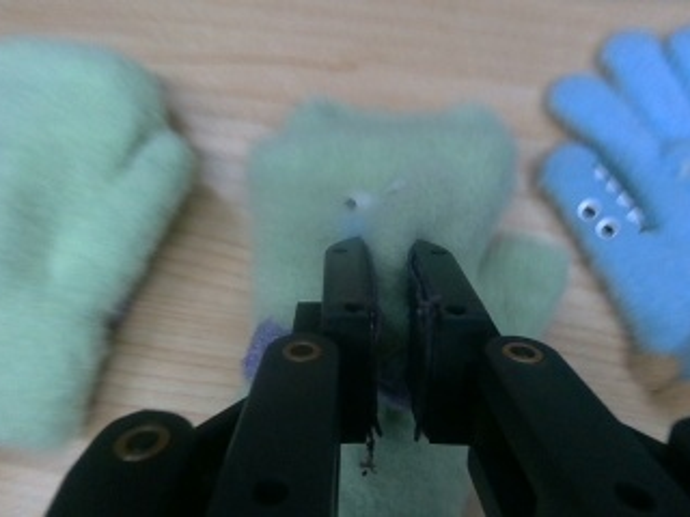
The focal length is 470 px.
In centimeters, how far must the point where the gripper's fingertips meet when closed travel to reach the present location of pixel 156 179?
6.2

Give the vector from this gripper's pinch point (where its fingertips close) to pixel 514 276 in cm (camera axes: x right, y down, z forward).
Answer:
(3.5, -0.2, 0.4)

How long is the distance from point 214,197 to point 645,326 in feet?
0.419

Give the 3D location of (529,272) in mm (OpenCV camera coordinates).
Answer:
(47, 4, 121)

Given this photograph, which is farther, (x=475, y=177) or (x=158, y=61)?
(x=158, y=61)

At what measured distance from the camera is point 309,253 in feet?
0.337

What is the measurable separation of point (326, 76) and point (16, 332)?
0.118 meters

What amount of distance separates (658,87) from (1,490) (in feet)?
0.724

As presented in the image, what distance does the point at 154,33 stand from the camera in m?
0.165

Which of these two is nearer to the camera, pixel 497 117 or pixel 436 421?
pixel 436 421

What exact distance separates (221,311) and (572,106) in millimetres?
122

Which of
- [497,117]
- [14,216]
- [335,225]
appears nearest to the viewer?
[335,225]

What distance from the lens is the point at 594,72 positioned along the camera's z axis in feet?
0.495

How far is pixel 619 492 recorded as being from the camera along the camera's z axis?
4.5 cm

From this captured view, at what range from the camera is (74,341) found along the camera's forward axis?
117 mm

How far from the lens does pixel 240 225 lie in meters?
0.144

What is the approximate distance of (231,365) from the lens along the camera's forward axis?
132mm

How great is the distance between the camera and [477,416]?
6.9 centimetres

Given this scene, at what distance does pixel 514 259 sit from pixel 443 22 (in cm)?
9.2

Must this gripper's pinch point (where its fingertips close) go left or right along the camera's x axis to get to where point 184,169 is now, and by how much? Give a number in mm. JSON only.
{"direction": "left", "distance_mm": 49}

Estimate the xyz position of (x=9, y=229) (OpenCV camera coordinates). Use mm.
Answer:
(-89, -8, 122)

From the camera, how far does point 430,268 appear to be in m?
0.085

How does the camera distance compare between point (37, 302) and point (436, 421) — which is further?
point (37, 302)

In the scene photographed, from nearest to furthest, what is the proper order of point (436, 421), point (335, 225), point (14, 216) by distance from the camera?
1. point (436, 421)
2. point (335, 225)
3. point (14, 216)

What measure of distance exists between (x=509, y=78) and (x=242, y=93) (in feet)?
0.289

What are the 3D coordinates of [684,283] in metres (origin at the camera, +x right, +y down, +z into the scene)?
(0.089, 0.007, 0.123)

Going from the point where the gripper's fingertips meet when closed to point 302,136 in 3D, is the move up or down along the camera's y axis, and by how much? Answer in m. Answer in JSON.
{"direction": "up", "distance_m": 0.036}
